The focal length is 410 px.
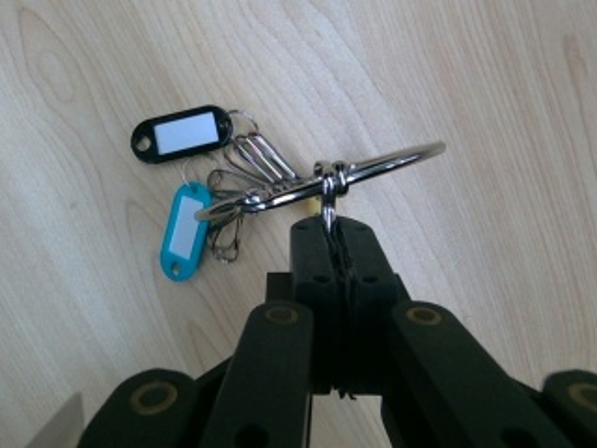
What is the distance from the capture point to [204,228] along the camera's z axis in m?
0.189

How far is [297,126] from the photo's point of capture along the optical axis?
193 mm

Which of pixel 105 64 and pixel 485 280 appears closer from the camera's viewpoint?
pixel 105 64

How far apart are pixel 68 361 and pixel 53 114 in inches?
4.79

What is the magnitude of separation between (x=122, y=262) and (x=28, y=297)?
5.0 cm

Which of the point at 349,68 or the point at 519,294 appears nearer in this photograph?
the point at 349,68

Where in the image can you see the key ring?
[364,172]

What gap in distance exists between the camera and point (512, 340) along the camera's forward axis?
0.713 ft

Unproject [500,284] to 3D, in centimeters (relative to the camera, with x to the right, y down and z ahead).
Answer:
(10.5, 3.1, 21.2)

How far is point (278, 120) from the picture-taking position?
19.2 centimetres

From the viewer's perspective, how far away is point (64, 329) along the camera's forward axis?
0.200 meters

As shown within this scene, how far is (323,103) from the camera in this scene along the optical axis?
0.193 m

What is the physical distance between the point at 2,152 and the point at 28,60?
0.044 meters

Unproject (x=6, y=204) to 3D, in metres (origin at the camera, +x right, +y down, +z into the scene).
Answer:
(-0.139, -0.009, 0.190)

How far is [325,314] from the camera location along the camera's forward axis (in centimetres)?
8.1

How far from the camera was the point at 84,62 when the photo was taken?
0.183m

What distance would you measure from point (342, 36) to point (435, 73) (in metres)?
0.048
